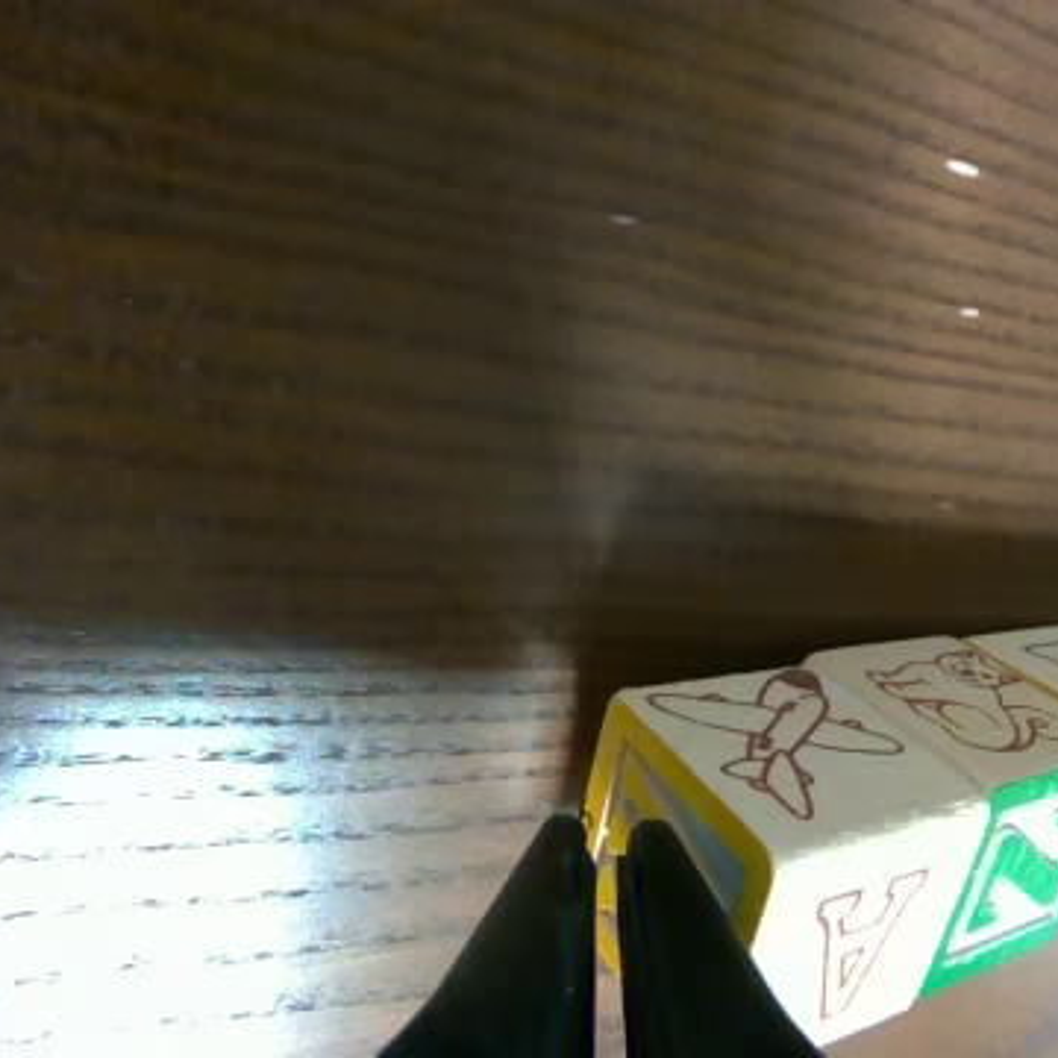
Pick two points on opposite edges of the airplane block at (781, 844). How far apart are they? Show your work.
Actual span ≈ 4.1 cm
Edge pixels: (590, 776), (953, 906)
Span in the image = √((953 - 590)² + (906 - 776)²) = 386 px
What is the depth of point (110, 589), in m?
0.09
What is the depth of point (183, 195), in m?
0.08
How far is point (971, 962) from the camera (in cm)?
10.9
